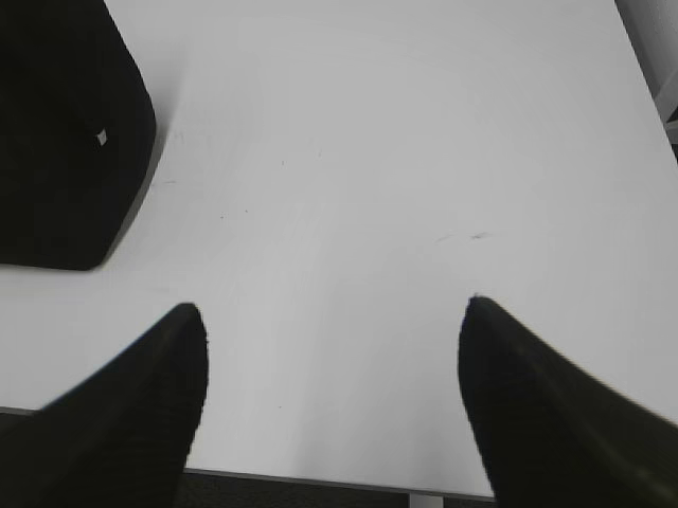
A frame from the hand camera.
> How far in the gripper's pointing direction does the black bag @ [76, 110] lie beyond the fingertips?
~10.2 in
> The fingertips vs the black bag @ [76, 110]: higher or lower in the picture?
lower
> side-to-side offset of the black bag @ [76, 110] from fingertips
6.6 in left
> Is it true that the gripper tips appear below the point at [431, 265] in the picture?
yes
